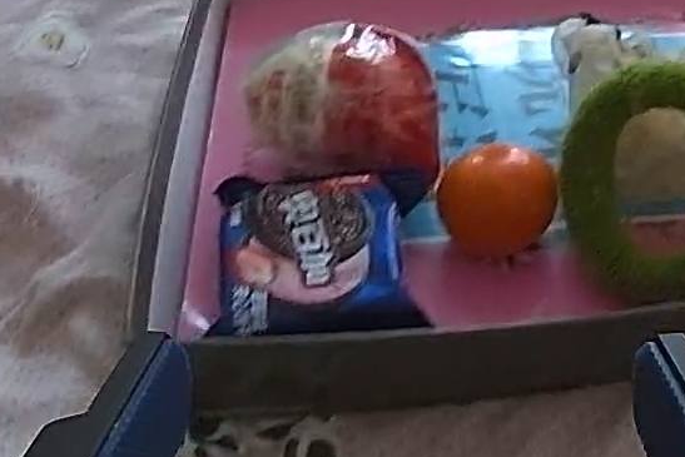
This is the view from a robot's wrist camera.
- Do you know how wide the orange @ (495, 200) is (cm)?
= 4
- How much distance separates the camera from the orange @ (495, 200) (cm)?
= 24
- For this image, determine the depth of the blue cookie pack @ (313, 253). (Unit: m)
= 0.22
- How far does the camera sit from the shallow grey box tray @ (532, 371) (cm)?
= 21
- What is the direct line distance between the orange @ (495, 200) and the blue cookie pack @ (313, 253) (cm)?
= 6
